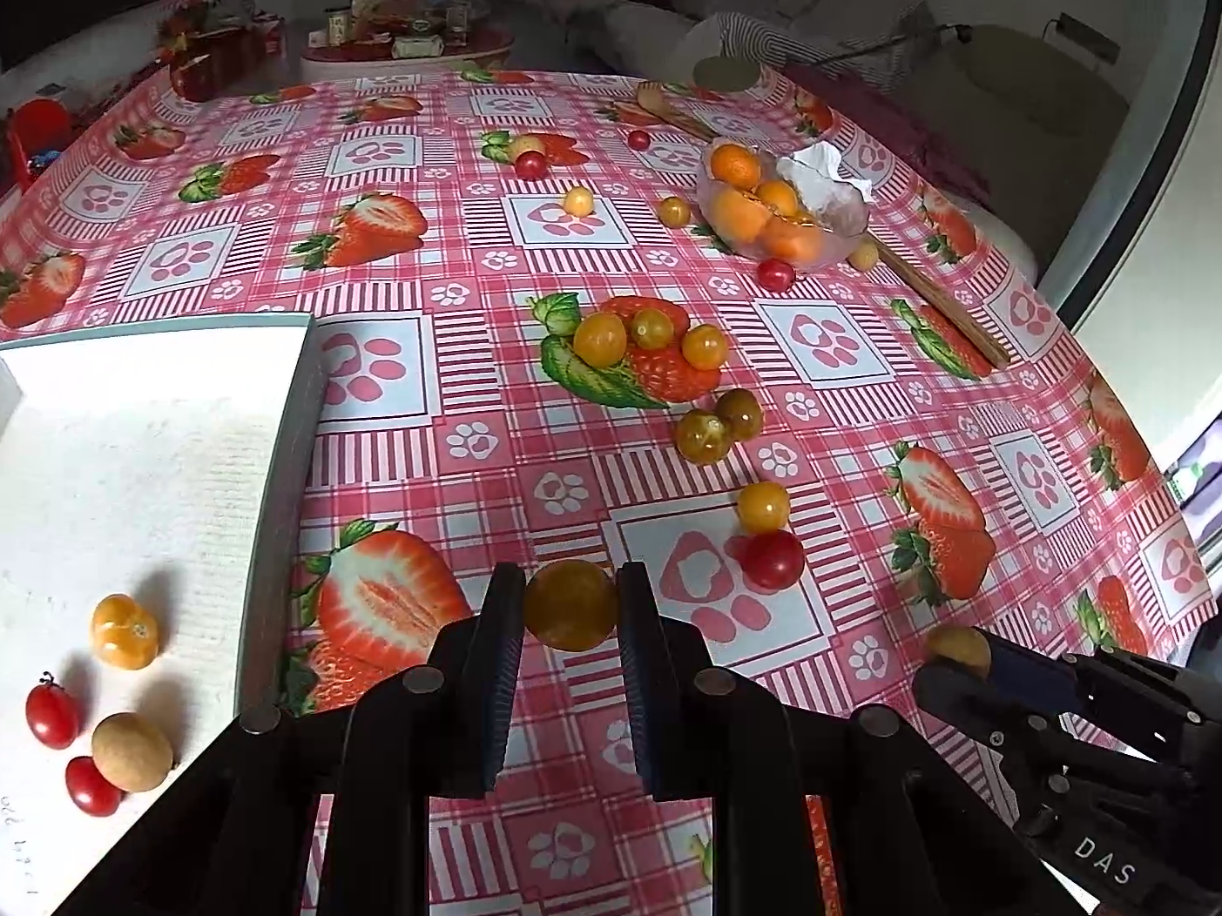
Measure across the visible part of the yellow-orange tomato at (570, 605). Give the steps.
Real size ~ 2.0 cm
Opposite edges: (570, 559), (570, 652)
Apparent size = 652 - 559 = 93 px
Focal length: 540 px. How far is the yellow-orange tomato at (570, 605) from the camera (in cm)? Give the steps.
Depth = focal length * real size / apparent size = 540 * 2.0 / 93 = 11.6 cm
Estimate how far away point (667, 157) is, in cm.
41.9
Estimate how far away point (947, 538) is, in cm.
20.7
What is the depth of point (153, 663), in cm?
12.6
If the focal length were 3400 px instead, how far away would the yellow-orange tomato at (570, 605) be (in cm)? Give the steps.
Depth = focal length * real size / apparent size = 3400 * 2.0 / 93 = 73.1 cm
